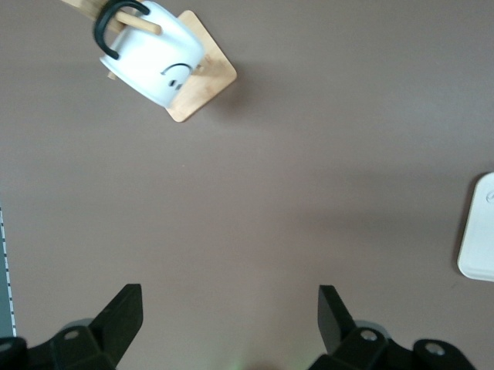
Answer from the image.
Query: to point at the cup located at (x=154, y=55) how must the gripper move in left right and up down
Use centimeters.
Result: 9.4 cm left and 19.2 cm up should do it.
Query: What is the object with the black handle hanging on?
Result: It is hanging on a wooden peg of a wooden stand.
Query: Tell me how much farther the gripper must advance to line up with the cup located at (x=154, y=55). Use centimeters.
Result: 17.8 cm ahead.
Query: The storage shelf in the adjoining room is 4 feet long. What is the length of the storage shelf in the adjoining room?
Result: The storage shelf in the adjoining room is 4 feet long.
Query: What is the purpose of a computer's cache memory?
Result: Cache memory stores frequently used data so that the processor can access it quickly.
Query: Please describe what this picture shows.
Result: The picture shows a plain greyish-brown surface with a white mug bearing a simple drawn face on a wooden stand at the top, a white rounded object at the right edge, and two black gripper fingers at the bottom.
